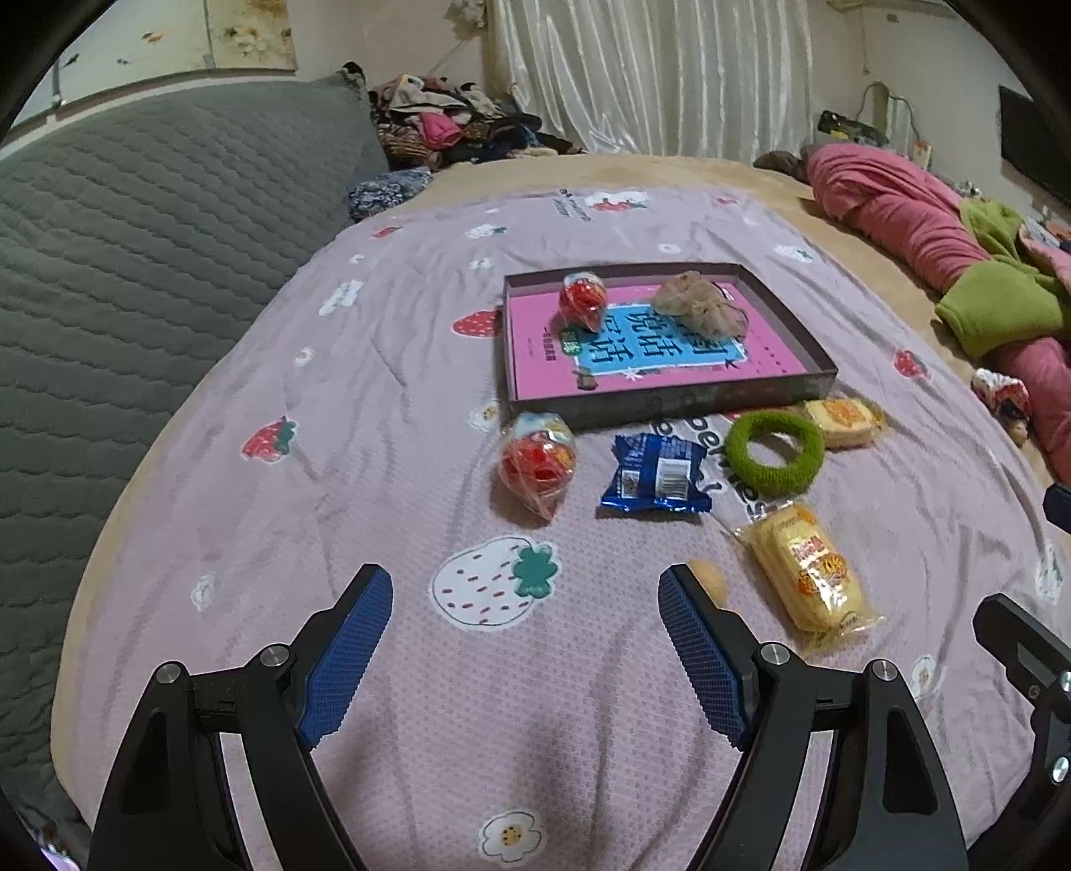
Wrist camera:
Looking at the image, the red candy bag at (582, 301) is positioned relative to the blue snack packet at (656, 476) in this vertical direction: up.
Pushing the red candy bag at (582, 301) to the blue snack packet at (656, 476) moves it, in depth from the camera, closer
